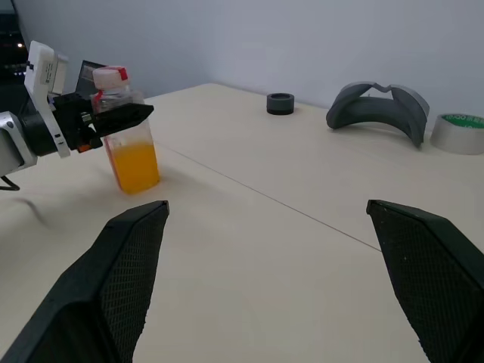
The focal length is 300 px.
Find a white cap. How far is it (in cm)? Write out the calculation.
Location: (108, 77)
Endpoints: (94, 80), (127, 75)
Size in the image = √((127 - 94)² + (80 - 75)²) = 33 px
True size ≈ 3.6 cm
Depth = focal length × true size / size in the image = 300 × 3.6 / 33 = 32.7 cm
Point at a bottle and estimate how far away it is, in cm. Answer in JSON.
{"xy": [130, 147], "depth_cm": 37.5}
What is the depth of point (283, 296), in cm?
26.1
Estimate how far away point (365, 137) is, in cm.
54.9
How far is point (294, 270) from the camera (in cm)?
28.6
